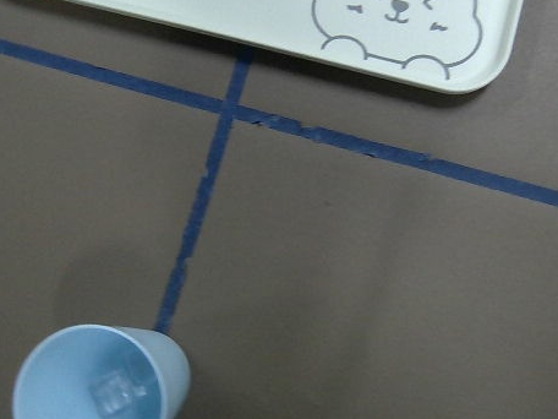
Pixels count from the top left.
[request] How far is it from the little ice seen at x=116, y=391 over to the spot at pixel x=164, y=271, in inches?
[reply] 3.1 inches
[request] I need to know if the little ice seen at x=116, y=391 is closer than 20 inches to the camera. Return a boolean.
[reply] True
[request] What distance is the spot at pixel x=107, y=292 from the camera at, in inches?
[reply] 14.7 inches
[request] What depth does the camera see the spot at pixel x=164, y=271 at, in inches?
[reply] 14.6 inches
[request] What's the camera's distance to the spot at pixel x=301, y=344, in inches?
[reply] 13.9 inches
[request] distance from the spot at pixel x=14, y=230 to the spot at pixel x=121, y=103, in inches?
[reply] 4.3 inches
